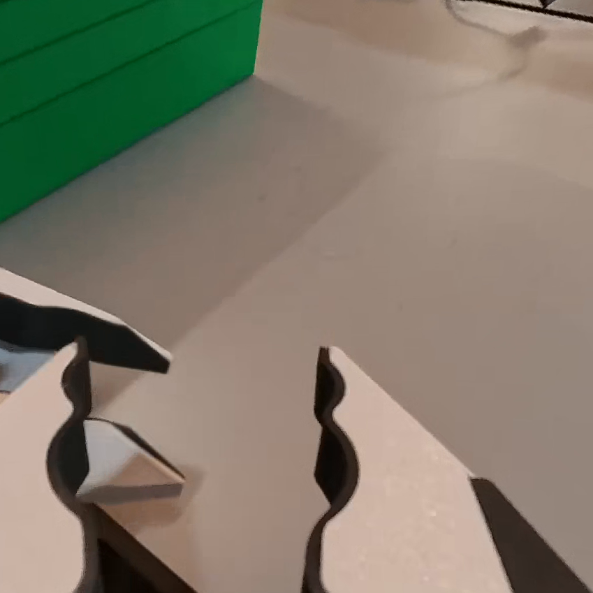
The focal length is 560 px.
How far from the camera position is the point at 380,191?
0.351 meters

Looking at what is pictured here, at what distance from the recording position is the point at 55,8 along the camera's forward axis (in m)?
0.283

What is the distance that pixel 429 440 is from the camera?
0.330 feet

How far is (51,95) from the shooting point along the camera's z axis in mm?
299

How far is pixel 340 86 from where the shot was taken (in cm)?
45.7

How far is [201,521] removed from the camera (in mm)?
180

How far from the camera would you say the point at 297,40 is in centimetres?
52.7

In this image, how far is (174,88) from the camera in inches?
15.32
